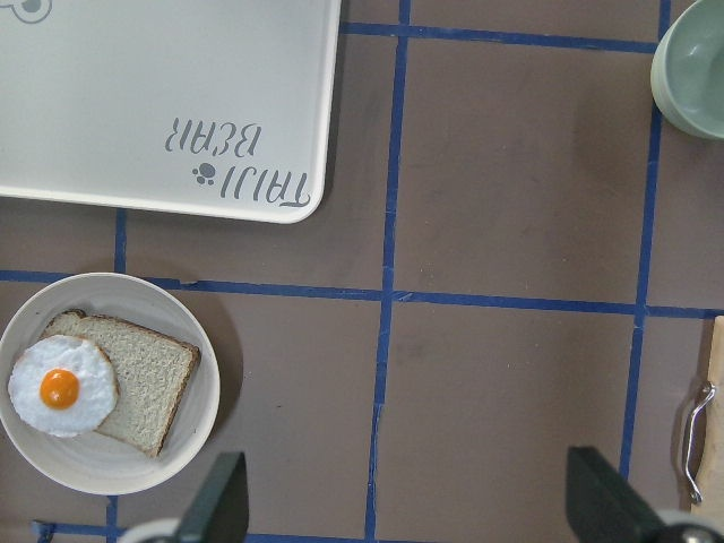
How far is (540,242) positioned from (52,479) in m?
0.488

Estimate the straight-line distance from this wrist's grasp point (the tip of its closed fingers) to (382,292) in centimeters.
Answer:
32.6

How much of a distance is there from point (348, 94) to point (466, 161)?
0.122 m

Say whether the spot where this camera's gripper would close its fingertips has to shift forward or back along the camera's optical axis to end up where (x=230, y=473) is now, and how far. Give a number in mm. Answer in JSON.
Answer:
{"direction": "back", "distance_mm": 28}

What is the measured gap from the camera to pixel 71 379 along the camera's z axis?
452 mm

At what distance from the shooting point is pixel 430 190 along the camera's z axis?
1.567ft

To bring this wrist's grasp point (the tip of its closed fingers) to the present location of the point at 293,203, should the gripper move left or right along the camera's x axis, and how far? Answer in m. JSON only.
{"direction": "left", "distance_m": 0.079}

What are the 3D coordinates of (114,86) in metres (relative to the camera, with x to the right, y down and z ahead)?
(-0.227, -0.163, 0.467)

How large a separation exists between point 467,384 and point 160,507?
313 mm

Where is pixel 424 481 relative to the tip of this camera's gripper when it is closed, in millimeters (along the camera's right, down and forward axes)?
(42, 142, 336)

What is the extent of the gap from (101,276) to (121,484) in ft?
0.621

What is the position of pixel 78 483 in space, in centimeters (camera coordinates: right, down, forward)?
(-26.0, 19.4, 46.7)

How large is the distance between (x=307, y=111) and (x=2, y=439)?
1.372ft

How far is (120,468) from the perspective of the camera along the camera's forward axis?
0.477 meters

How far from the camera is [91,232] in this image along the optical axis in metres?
0.476

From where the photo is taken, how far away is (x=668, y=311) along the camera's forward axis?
1.601ft

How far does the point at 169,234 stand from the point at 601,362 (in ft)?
1.371

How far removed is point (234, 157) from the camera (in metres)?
0.473

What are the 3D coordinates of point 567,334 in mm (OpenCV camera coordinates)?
(186, 62, 488)

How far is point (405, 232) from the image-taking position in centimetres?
48.0

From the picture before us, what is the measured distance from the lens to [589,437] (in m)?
0.495

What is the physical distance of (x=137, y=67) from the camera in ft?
1.529
